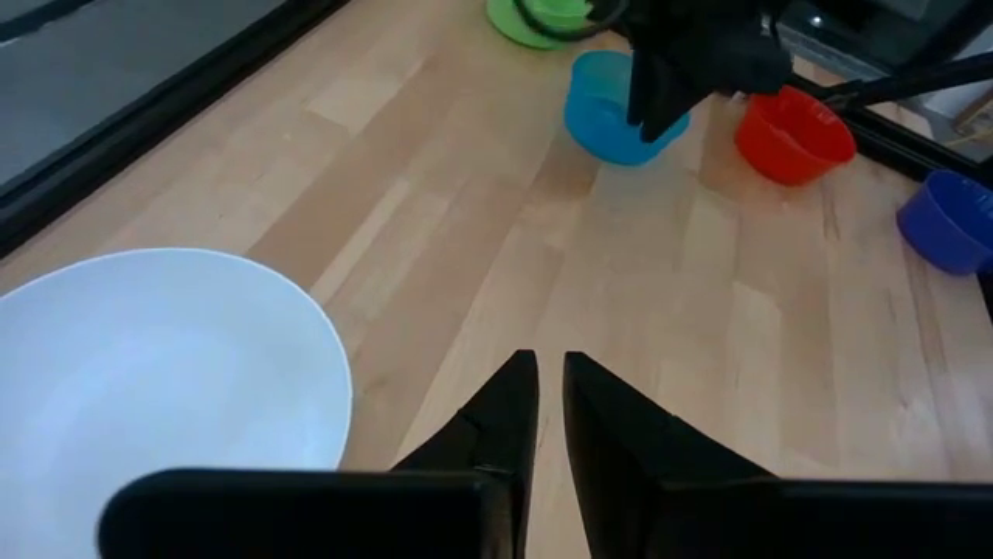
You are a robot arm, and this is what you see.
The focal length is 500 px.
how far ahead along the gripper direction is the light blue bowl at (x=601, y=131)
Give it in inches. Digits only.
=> 14.8
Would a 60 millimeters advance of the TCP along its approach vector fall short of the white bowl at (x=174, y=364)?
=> Yes
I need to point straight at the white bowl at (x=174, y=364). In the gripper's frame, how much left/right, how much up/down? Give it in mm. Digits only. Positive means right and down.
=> -180, 71
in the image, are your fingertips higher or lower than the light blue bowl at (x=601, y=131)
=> Lower
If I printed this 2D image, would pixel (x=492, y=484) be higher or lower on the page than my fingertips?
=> Lower
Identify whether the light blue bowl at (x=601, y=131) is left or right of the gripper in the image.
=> right
